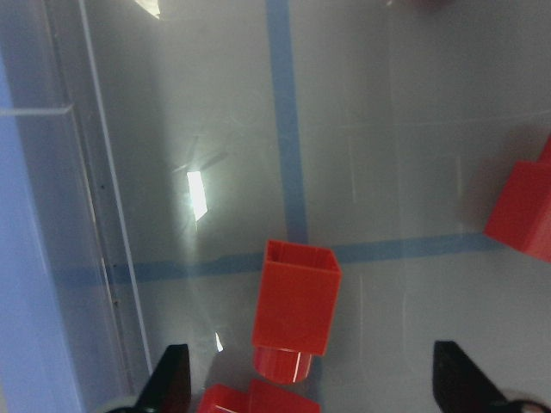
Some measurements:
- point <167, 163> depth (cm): 18.3
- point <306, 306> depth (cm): 16.4
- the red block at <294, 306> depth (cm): 16.4
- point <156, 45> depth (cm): 17.3
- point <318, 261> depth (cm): 18.3
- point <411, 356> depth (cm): 20.5
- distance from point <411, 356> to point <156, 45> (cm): 19.4
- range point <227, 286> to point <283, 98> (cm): 9.4
